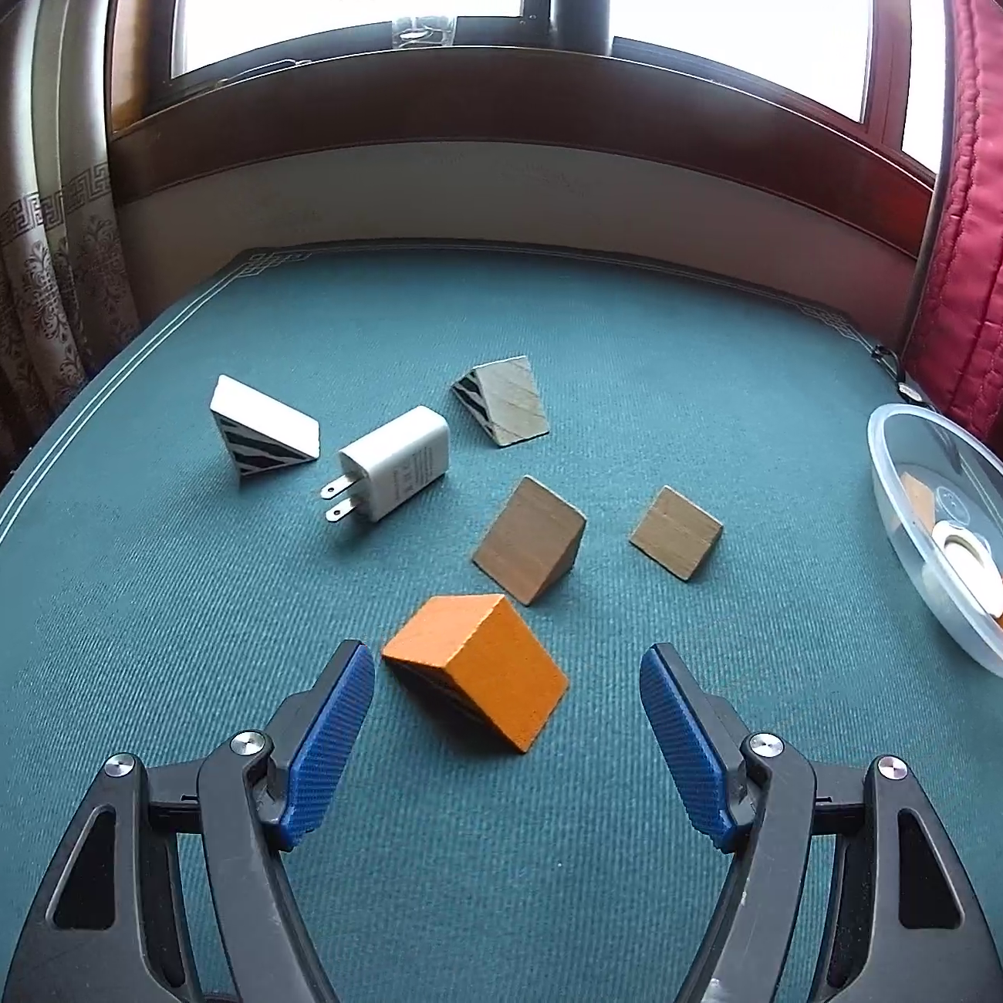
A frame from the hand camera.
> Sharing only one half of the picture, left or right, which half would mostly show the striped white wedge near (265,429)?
Left.
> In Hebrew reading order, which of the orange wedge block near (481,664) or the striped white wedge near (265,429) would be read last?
The striped white wedge.
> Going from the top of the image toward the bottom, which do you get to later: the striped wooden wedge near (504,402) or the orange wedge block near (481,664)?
The orange wedge block.
